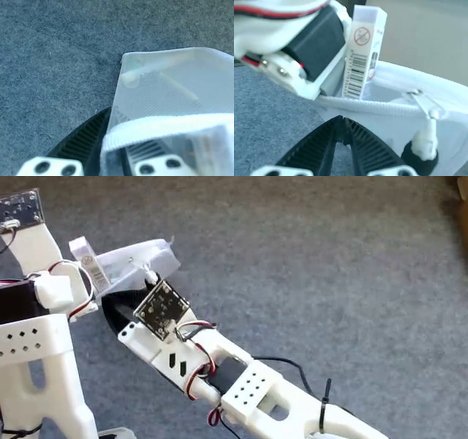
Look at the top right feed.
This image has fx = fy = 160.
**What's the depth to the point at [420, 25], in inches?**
roughly 17.7 in

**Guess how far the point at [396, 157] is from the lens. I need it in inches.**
roughly 3.3 in

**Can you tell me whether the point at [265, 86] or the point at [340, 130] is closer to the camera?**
the point at [340, 130]

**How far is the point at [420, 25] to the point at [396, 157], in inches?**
roughly 17.6 in

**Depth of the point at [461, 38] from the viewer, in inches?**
roughly 14.7 in

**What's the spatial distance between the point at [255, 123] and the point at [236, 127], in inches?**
roughly 1.2 in

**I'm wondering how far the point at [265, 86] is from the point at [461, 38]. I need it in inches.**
roughly 19.0 in

